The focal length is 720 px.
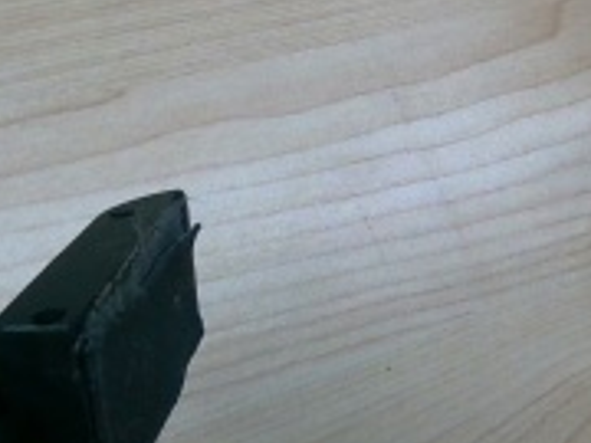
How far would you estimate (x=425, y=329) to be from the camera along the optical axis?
6.50 inches

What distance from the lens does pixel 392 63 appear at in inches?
7.97

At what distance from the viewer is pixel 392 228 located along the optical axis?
17.8 centimetres

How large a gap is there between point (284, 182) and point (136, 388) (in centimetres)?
10.2

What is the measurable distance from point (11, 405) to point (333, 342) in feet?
0.312

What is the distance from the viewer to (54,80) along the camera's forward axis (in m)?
0.194

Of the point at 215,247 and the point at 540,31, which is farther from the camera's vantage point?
the point at 540,31

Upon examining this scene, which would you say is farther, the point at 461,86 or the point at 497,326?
the point at 461,86

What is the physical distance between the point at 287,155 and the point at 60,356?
119 mm

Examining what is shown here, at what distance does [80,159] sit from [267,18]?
6.7cm

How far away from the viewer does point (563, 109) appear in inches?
7.79

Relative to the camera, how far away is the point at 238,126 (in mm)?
190

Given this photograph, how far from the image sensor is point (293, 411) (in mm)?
155

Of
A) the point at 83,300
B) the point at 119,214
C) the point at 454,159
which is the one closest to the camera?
the point at 83,300

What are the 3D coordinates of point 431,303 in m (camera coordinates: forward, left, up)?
(0.168, -0.033, -0.020)

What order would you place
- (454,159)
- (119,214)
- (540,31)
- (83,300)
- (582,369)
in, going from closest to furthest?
(83,300), (119,214), (582,369), (454,159), (540,31)

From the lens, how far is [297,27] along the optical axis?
0.207 m

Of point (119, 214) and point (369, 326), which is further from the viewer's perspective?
point (369, 326)

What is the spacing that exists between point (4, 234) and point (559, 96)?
0.150 metres

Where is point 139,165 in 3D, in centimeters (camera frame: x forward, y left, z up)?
(18.3, 3.8, 1.4)

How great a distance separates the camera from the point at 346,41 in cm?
20.6

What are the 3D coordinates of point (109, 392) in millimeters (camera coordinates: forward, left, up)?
(79, 20, -19)

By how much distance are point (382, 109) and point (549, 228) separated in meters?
0.055
